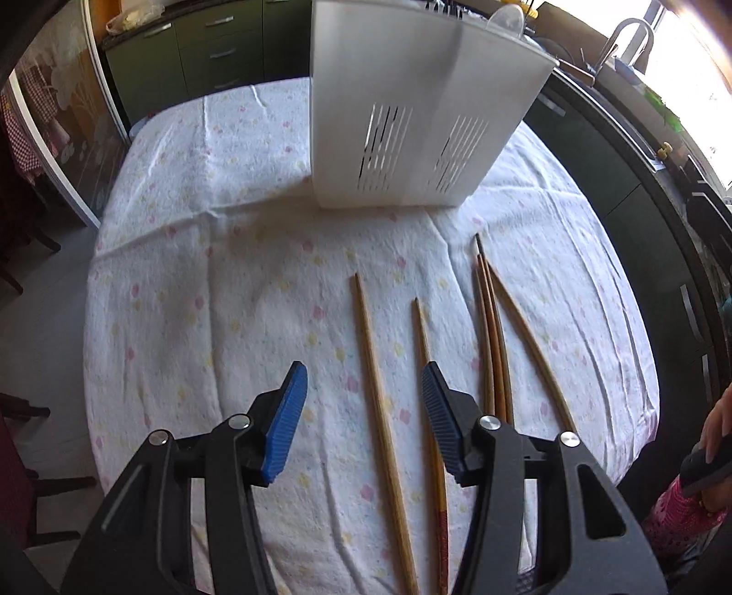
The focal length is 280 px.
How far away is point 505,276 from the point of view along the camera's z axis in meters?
0.212

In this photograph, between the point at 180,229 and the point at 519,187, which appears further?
the point at 519,187

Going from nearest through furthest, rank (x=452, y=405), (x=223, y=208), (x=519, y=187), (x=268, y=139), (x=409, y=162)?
1. (x=452, y=405)
2. (x=409, y=162)
3. (x=223, y=208)
4. (x=268, y=139)
5. (x=519, y=187)

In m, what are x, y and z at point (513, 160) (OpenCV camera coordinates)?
(0.188, -0.174, 0.285)

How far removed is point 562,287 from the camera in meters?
0.220

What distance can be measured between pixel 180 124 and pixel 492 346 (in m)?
0.404

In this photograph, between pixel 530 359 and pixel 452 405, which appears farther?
pixel 530 359

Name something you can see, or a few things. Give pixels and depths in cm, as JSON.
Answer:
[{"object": "white caddy", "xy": [412, 115], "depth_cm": 13.3}, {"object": "worktop", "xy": [206, 275], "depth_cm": 17.5}]

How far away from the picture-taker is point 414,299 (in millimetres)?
191

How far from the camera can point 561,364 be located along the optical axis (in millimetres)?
190

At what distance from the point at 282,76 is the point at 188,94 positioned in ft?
1.942

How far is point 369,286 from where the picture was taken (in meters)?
0.190

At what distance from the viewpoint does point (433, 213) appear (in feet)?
0.730

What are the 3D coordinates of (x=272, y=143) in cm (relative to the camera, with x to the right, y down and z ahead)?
(-8.8, -15.2, 23.4)

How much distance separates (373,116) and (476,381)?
0.583ft

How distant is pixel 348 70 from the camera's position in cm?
10.2

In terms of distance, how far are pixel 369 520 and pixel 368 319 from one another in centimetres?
13.0

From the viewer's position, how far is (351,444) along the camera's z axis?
0.150 m
